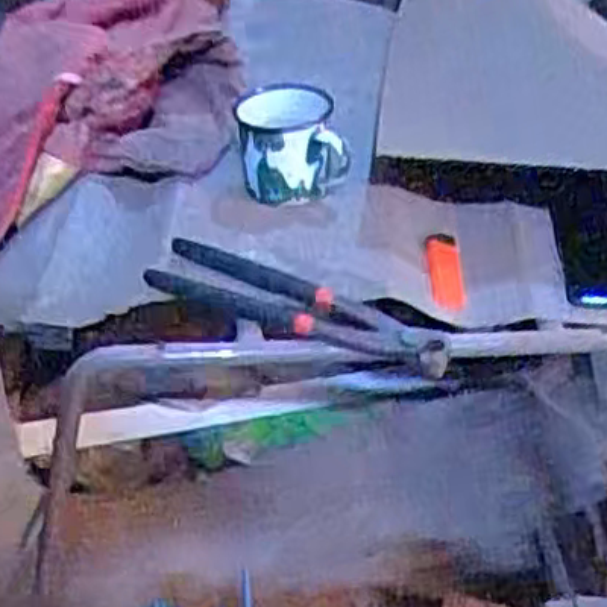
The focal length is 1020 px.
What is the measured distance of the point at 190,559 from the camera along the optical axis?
103.1 cm

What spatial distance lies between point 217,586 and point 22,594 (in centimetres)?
22.9

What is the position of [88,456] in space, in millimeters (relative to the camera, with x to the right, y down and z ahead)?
(-235, 167, 1105)

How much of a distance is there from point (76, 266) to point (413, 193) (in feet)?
0.91

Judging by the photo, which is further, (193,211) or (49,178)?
(49,178)

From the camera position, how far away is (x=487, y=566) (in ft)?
3.30

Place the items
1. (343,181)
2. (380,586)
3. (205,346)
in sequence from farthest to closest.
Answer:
(380,586) → (343,181) → (205,346)

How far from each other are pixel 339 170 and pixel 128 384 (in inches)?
15.70

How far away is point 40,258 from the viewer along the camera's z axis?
858mm

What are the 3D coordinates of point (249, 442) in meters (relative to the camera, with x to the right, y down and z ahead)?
(-0.060, 0.153, 1.117)

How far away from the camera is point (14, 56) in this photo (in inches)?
41.83

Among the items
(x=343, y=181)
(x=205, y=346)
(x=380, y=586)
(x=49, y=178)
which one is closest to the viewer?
(x=205, y=346)

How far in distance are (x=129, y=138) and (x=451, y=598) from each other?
544 mm

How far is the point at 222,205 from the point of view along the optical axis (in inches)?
32.50

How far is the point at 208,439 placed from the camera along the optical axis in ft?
3.67

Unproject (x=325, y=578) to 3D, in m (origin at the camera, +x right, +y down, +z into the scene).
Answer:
(0.023, 0.285, 1.031)

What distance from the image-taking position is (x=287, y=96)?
0.83 metres

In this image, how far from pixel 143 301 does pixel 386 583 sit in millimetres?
445

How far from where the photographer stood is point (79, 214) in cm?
87.6

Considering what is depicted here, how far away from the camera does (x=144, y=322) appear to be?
0.77 meters

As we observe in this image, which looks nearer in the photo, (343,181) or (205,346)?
(205,346)

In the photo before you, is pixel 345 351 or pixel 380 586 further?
pixel 380 586

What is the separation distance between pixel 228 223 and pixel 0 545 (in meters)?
0.33
